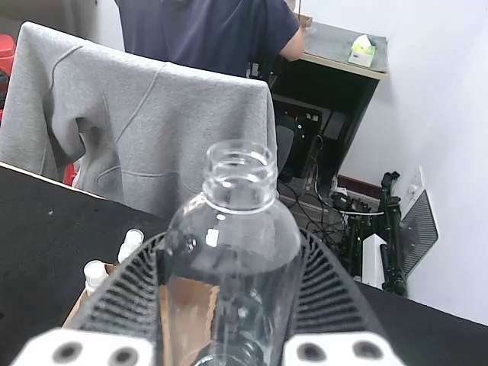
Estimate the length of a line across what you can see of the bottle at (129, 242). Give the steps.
Physical span ≈ 3.4 cm
Opposite edges: (118, 254), (141, 231)
Apparent span = √((141 − 118)² + (254 − 231)²) = 33 px
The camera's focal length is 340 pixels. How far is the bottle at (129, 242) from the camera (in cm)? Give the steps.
Distance from the camera = focal length × physical span ÷ apparent span = 340 × 3.4 ÷ 33 = 35.0 cm
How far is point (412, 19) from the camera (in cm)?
155.9
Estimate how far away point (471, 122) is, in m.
1.038
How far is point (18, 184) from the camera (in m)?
0.588
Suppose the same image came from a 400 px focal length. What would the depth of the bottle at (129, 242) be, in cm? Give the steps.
Distance from the camera = focal length × physical span ÷ apparent span = 400 × 3.4 ÷ 33 = 41.2 cm
